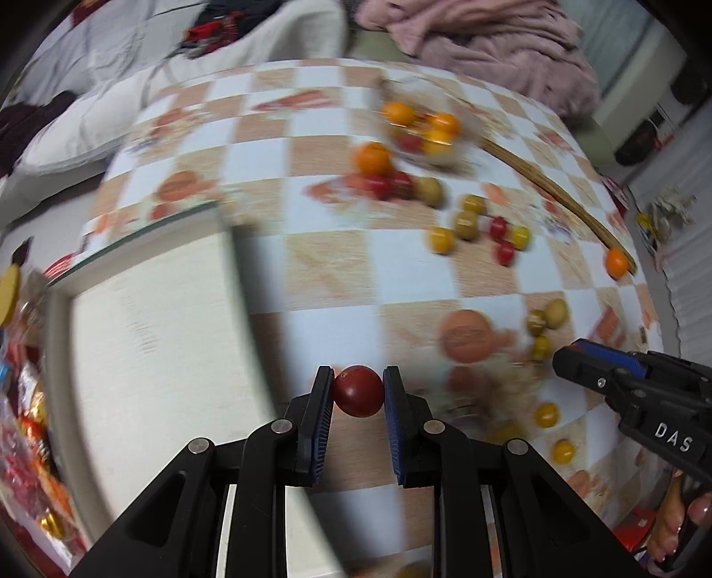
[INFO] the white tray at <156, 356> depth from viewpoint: 15.9 cm
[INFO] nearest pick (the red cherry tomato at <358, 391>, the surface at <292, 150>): The red cherry tomato at <358, 391>
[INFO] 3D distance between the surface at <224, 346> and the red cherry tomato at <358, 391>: 11.3 cm
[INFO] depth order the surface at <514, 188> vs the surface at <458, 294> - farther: The surface at <514, 188>
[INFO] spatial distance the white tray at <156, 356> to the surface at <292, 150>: 22.3 cm
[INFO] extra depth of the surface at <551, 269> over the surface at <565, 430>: 5.2 cm
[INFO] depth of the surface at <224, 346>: 17.0 cm
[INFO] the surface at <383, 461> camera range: 16.1 cm
